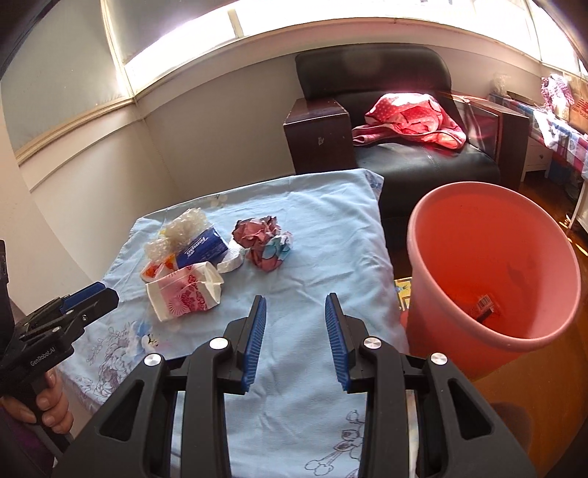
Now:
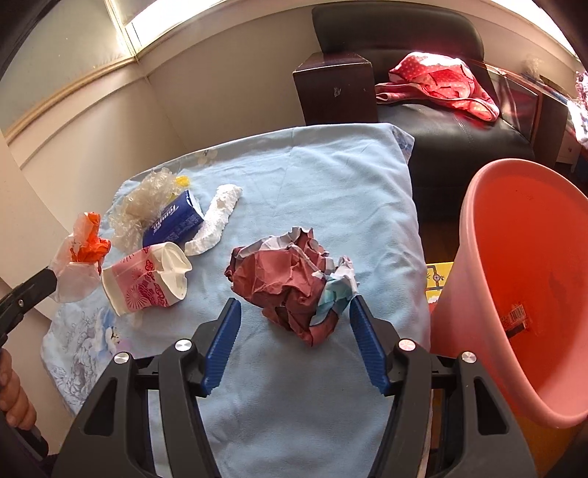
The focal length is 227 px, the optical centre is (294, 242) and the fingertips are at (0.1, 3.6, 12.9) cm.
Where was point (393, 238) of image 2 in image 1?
[366, 249]
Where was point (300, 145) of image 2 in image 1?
[295, 190]
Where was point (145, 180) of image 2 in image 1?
[181, 216]
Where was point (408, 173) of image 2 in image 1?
[377, 206]
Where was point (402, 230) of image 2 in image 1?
[372, 243]
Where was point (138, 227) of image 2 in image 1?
[176, 252]
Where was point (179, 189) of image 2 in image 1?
[207, 224]
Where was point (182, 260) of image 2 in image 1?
[217, 276]
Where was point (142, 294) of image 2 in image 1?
[183, 303]
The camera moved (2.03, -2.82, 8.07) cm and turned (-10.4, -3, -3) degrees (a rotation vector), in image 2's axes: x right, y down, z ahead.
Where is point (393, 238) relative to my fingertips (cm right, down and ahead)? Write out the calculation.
In image 1: (366, 249)
Lens distortion: small
With the camera's turn undone = (366, 249) rotated by (10.4, 3, 3) degrees = (381, 212)
Disparity in y = 212 - 238 = -26 px
Pixels from centre = 212 - 242 = -30 px
Depth = (focal length · move down - pixels from centre · move ahead) / disparity = (227 · (-2.82) - (-30) · 8.07) / (-26) = (-640.14 - (-242.1)) / (-26) = -398.04 / (-26) = 15.3 cm
Right of the camera ≈ 7.1 cm
Down from the camera ≈ -0.3 cm
From the fingertips = (right, down, depth) - fingertips = (7.1, -0.3, 15.3) - (0.1, 3.6, 12.9) = (7.0, -3.9, 2.4) cm
Between the fingers? no
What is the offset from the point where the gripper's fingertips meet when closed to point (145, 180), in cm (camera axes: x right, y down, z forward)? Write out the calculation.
In image 1: (181, 216)
Lens distortion: too large to triangulate
Depth by eye ≈ 19.9 cm
Right of the camera ≈ -16.0 cm
Down from the camera ≈ -6.7 cm
From the fingertips = (right, down, depth) - fingertips = (-16.0, -6.7, 19.9) - (0.1, 3.6, 12.9) = (-16.1, -10.3, 7.0) cm
Between the fingers? no
